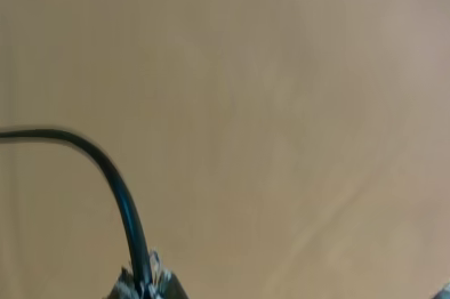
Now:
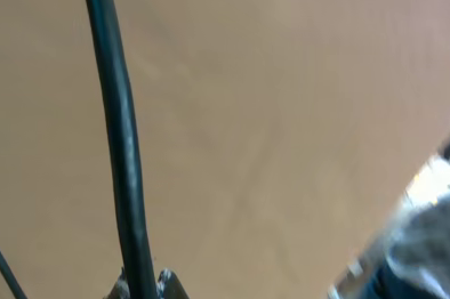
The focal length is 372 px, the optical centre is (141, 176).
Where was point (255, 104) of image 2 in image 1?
[363, 149]
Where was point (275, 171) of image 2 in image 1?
[359, 218]
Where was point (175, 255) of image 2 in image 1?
[232, 284]
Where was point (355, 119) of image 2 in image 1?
[449, 183]
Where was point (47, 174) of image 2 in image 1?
[137, 175]
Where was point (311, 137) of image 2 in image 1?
[403, 192]
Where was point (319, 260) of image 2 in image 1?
out of view
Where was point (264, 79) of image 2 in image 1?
[379, 128]
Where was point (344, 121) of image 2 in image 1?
[438, 183]
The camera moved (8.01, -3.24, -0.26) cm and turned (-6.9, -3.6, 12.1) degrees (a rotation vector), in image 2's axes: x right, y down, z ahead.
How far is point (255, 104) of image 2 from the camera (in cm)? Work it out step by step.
In image 1: (363, 149)
Lens distortion: small
Corrected for the turn = (363, 149) rotated by (6.9, 3.6, -12.1) degrees = (385, 50)
Disparity in x = 385 − 255 = 130 px
Pixels from centre = 385 − 141 = 244 px
Depth = (focal length × move right − pixels from centre × move ahead) / disparity = (372 × 8.01 − 244 × (-0.26)) / 130 = (2979.72 − (-63.44)) / 130 = 3043.16 / 130 = 23.4 cm
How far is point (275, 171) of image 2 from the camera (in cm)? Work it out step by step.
In image 1: (359, 218)
Lens distortion: small
Corrected for the turn = (359, 218) rotated by (6.9, 3.6, -12.1) degrees = (391, 123)
Disparity in x = 391 − 275 = 116 px
Pixels from centre = 391 − 141 = 250 px
Depth = (focal length × move right − pixels from centre × move ahead) / disparity = (372 × 8.01 − 250 × (-0.26)) / 116 = (2979.72 − (-65)) / 116 = 3044.72 / 116 = 26.2 cm
